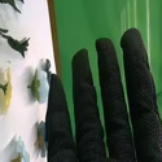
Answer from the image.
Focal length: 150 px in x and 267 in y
From the lens, the yellow flower at (5, 91) is about 272 mm away.
Of the two, point (18, 4) and the light blue flower at (21, 158), the farther is point (18, 4).
Comparing point (27, 85) with point (16, 156), the object at greater depth is point (27, 85).
distance from the yellow flower at (5, 91) to the light blue flower at (21, 158) is roughly 77 mm
